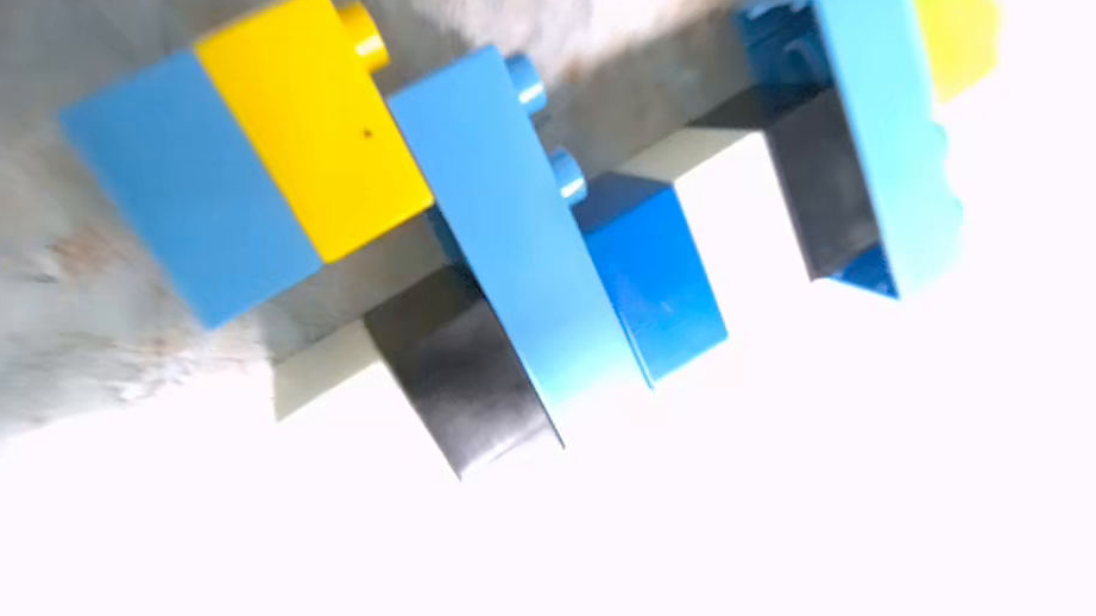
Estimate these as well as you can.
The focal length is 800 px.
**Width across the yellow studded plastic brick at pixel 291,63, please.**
Roughly 2.0cm.

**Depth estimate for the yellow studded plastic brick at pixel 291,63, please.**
Maybe 11.5cm.

